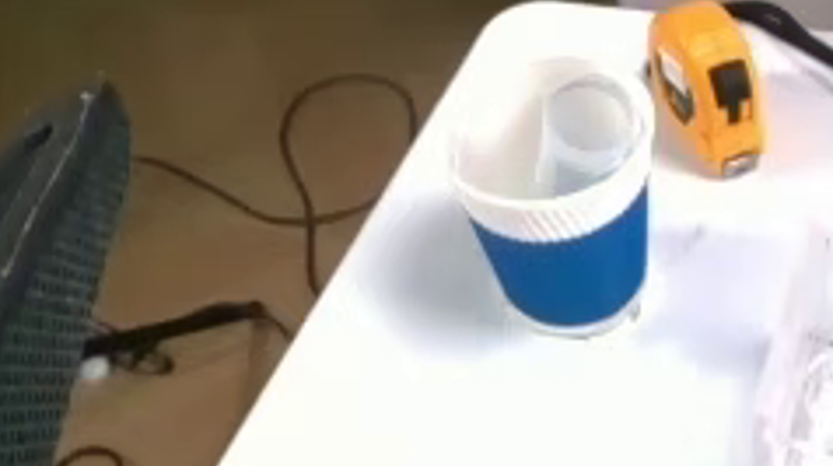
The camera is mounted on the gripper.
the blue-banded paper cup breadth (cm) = 6.5
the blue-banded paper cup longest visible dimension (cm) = 10.3
